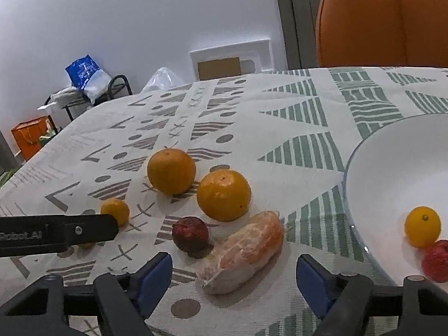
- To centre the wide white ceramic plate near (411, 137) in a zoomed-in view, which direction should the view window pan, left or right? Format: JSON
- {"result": "right"}
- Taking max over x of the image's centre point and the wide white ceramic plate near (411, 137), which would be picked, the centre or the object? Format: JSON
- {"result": "the object"}
